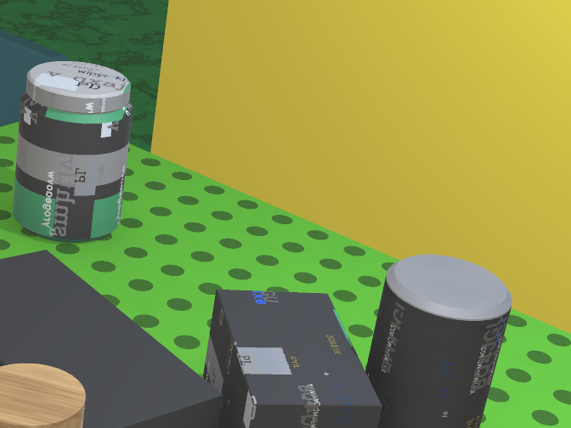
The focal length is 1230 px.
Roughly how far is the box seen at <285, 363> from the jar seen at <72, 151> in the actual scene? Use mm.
281 millimetres.
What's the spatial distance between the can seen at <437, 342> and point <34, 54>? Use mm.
1308 millimetres.
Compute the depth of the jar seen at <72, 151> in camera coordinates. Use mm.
884 millimetres.
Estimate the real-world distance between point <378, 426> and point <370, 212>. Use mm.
484 millimetres.
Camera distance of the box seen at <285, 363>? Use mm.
687 millimetres.
